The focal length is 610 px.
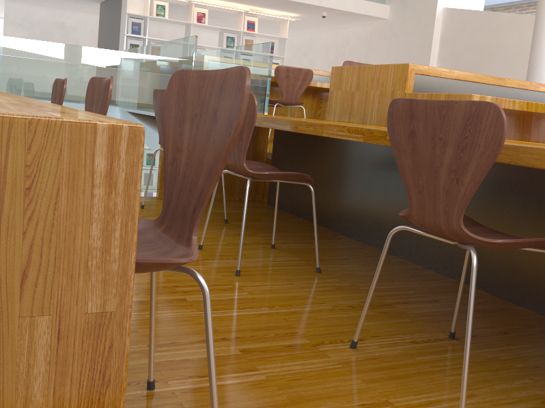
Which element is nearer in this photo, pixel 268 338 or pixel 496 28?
pixel 268 338

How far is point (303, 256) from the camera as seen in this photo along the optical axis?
273 centimetres

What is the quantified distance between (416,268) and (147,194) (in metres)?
7.75

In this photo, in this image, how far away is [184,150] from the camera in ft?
3.64

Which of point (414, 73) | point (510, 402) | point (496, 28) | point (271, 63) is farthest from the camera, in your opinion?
point (496, 28)

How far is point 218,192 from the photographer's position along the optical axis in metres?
4.10

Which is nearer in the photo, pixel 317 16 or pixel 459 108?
pixel 459 108

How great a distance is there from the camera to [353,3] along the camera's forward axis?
9640mm

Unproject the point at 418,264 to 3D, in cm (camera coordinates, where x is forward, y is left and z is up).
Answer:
(278, -66, -27)

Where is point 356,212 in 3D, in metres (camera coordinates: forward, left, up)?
(3.21, -0.44, -0.04)

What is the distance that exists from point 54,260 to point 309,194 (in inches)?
126

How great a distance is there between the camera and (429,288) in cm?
241

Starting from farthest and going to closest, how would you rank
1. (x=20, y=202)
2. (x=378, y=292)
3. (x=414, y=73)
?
(x=414, y=73) > (x=378, y=292) > (x=20, y=202)

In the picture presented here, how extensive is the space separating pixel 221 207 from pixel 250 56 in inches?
51.8

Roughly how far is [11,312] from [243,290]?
168 cm

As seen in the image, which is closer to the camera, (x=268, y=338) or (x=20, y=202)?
(x=20, y=202)

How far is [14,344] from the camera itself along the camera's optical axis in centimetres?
46

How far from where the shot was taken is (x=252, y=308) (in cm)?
195

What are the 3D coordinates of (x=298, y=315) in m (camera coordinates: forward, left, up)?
(1.92, -0.08, -0.35)

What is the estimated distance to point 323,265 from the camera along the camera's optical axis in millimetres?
2607

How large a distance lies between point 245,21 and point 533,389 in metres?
9.43

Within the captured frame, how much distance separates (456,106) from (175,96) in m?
0.63

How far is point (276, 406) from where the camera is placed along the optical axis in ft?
4.32
